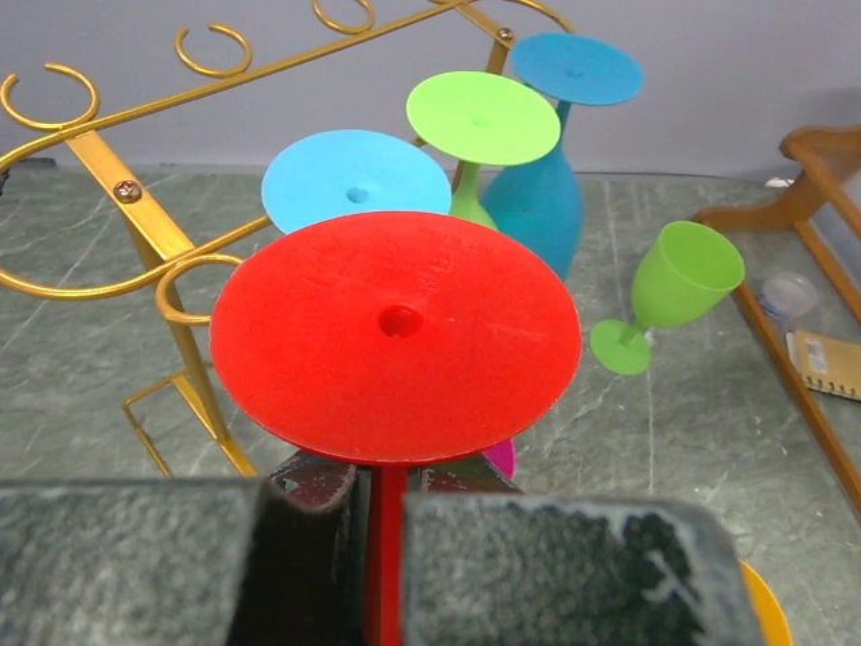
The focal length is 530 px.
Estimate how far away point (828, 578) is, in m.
0.501
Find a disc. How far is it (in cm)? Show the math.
Position in the image: (384, 339)
Opposite edges: (211, 339), (580, 339)
Size in the image = 580 - 211 = 369 px
True size ≈ 7.2 cm
Distance from the camera = focal length × true size / size in the image = 530 × 7.2 / 369 = 10.3 cm
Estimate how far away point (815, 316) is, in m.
0.684
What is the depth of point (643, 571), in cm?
3.1
